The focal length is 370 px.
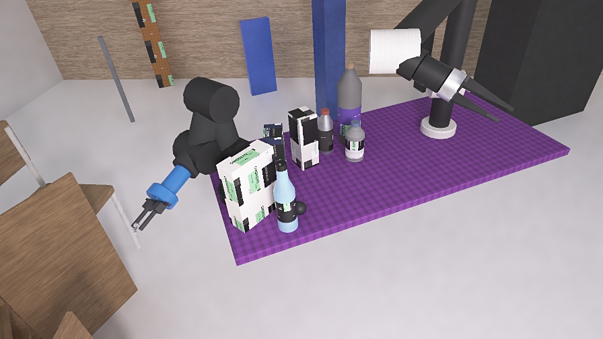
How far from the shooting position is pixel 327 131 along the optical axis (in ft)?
4.288

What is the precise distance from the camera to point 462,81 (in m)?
0.799

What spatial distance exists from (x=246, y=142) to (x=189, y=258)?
124.9cm

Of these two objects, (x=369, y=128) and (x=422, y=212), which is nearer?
(x=369, y=128)

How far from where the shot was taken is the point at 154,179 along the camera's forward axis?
268.5 centimetres

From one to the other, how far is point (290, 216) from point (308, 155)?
0.308 meters

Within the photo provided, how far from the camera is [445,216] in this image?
2.212 m

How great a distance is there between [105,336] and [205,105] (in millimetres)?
1421

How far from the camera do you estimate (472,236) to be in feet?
6.807

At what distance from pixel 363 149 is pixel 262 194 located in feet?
1.413

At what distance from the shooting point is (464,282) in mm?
1844

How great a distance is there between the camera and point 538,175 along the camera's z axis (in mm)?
2451

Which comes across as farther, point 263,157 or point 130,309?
point 130,309

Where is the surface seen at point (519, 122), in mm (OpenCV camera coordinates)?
(875, -190, 1466)

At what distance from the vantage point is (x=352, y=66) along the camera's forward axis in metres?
1.252

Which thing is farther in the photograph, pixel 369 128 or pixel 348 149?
pixel 369 128

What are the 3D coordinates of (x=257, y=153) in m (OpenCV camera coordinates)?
(-0.121, -0.043, 1.005)
